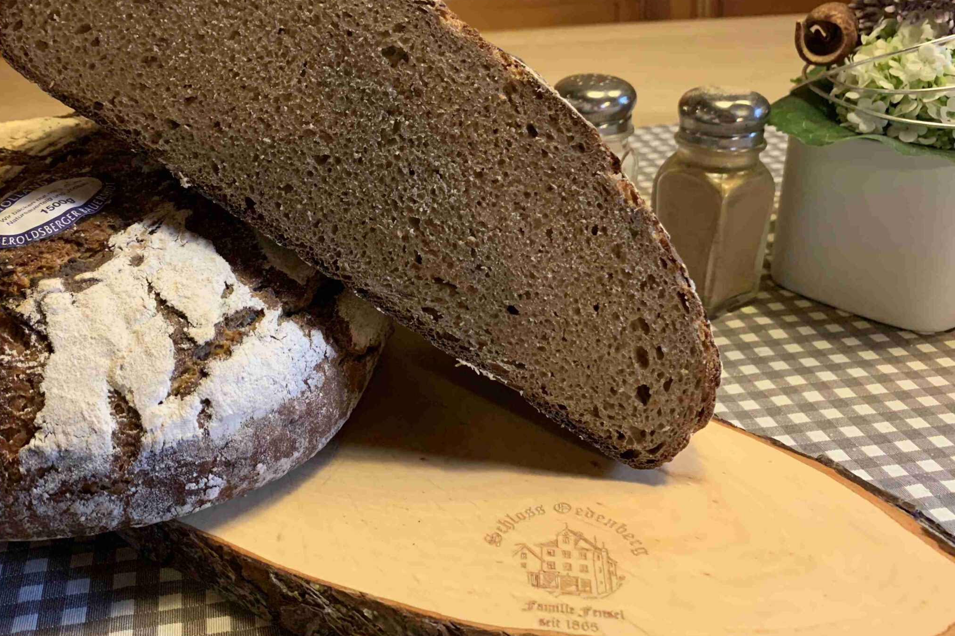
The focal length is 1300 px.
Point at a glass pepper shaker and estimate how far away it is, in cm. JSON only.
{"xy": [718, 194], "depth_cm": 59.6}
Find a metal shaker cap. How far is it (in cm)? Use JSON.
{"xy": [723, 118], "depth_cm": 58.4}
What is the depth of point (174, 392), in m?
0.45
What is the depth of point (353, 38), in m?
0.46
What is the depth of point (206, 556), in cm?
45.8
